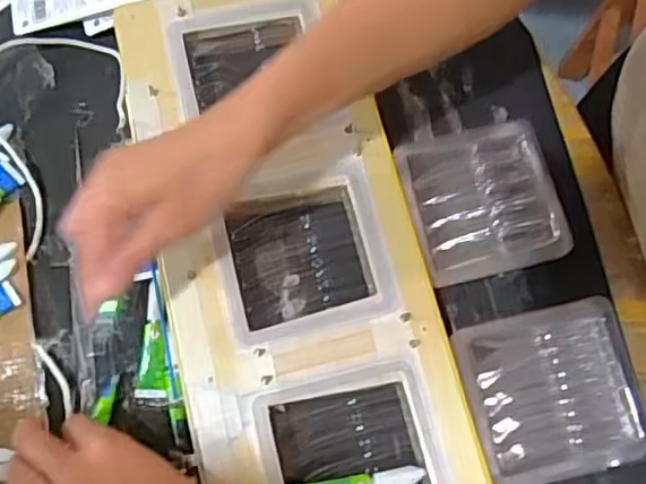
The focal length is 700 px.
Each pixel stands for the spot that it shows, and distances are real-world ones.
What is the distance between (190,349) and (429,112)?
0.836 feet

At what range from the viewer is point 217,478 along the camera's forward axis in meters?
0.415

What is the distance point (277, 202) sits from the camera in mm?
473

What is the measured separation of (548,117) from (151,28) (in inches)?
11.97

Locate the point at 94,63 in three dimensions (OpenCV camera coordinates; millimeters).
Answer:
(-177, -137, 530)

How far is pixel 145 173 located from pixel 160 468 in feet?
0.538

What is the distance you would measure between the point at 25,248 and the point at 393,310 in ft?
0.848

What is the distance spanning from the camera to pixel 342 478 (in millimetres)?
425

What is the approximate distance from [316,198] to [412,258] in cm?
7.7

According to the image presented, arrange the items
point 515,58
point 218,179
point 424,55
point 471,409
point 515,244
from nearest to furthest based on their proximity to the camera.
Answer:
1. point 218,179
2. point 424,55
3. point 471,409
4. point 515,244
5. point 515,58

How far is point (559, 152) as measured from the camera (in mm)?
529

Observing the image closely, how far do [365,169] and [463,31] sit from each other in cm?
11.9

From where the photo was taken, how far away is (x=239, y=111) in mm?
354

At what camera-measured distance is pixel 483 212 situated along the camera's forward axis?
1.634ft

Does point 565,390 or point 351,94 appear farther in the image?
point 565,390

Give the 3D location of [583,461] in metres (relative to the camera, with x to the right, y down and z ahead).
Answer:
(0.164, 0.139, 0.447)

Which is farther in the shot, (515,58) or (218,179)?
(515,58)

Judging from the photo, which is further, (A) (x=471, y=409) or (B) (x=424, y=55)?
(A) (x=471, y=409)

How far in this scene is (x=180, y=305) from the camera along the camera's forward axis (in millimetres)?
449

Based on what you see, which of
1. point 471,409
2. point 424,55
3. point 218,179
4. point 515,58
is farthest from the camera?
point 515,58

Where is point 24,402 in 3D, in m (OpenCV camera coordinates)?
(-0.201, 0.107, 0.459)

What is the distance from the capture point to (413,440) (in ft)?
1.426

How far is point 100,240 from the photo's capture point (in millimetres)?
369
